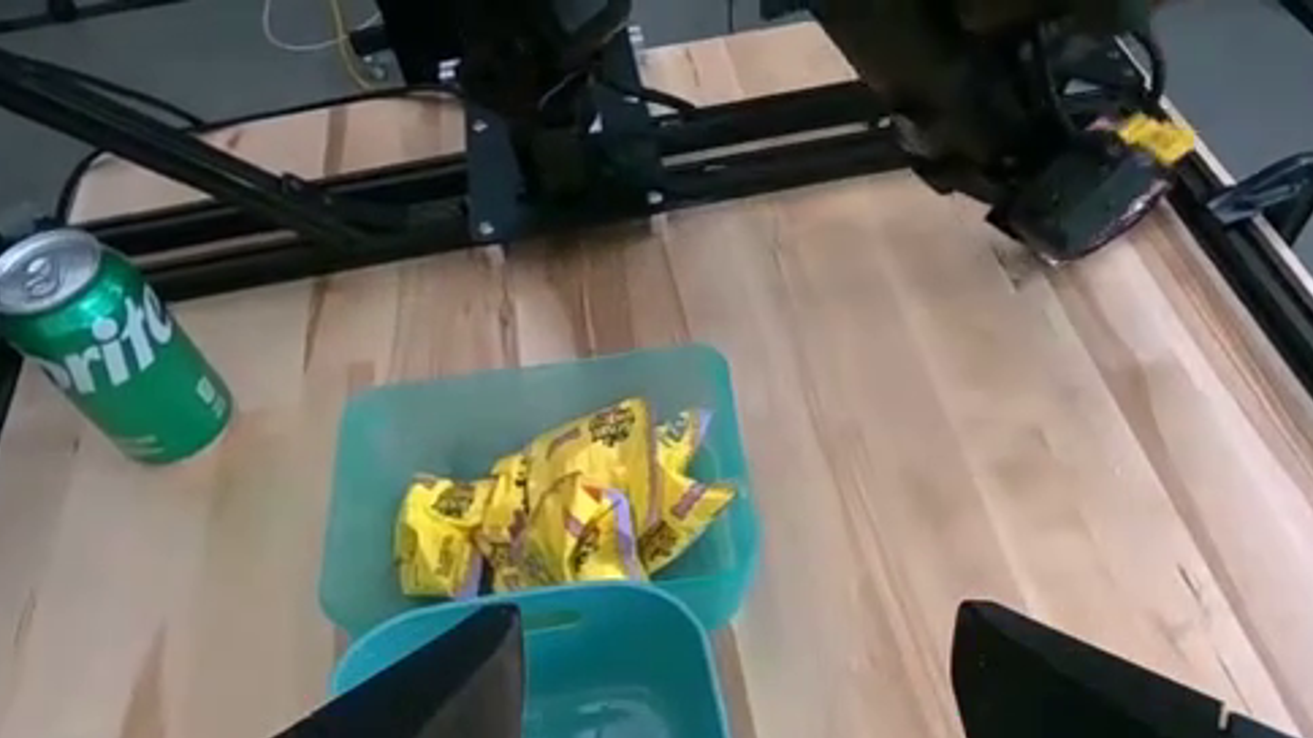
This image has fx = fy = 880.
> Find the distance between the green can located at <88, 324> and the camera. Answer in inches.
16.1
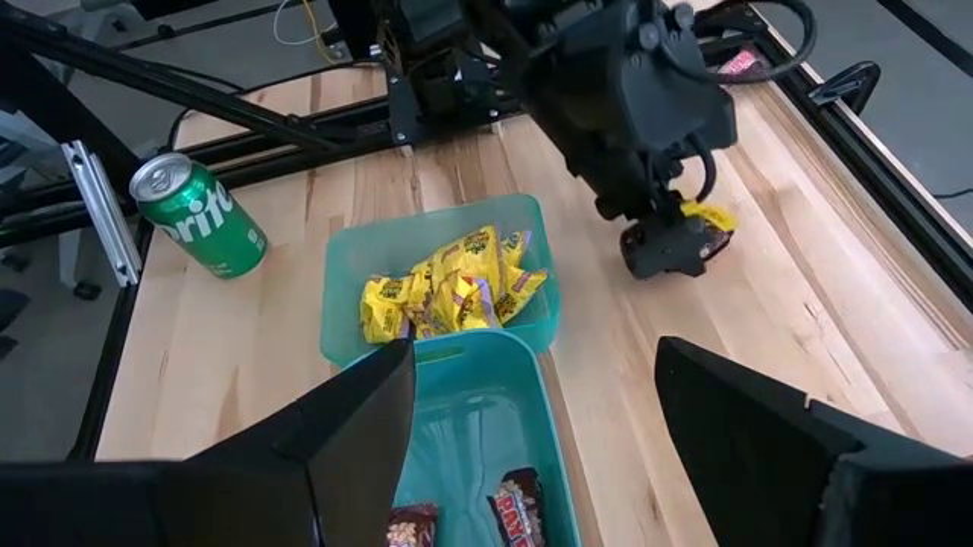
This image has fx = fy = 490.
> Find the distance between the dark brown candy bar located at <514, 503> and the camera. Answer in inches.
13.3
